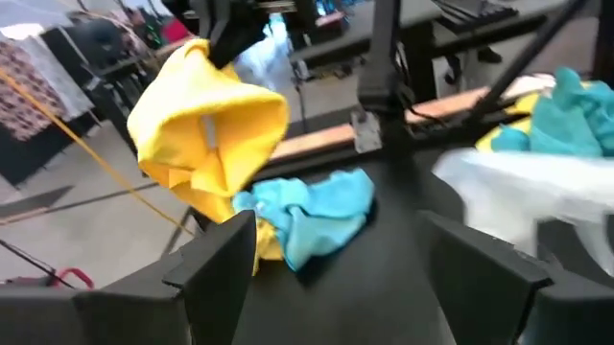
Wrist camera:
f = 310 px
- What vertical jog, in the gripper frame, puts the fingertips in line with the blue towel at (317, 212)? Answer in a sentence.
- The gripper should go 16.5 centimeters down.
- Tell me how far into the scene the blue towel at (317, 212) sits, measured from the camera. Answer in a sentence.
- It's roughly 48.8 centimeters from the lens.
